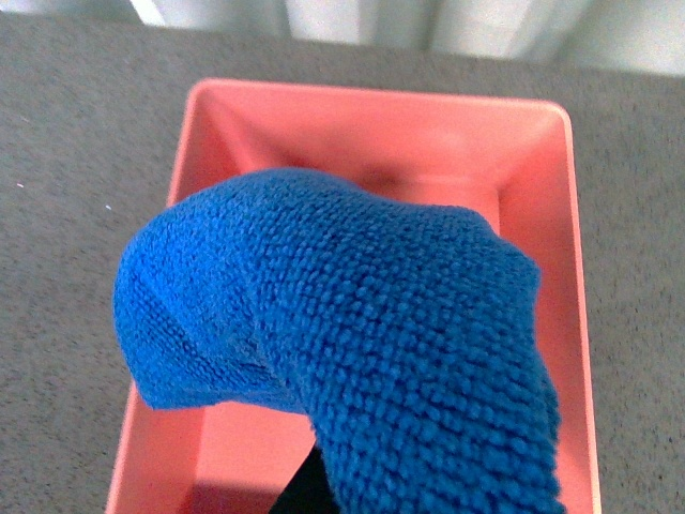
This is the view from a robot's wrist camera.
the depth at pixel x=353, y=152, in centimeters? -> 33.6 centimeters.
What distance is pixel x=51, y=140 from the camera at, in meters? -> Estimated at 0.379 meters.
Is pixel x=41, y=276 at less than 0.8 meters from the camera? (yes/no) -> Yes.
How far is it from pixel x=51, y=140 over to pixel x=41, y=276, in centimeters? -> Close to 12.6 centimeters.
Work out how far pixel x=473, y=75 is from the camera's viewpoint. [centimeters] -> 39.3 centimeters, roughly.
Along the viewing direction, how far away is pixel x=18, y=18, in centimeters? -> Close to 41.6 centimeters.
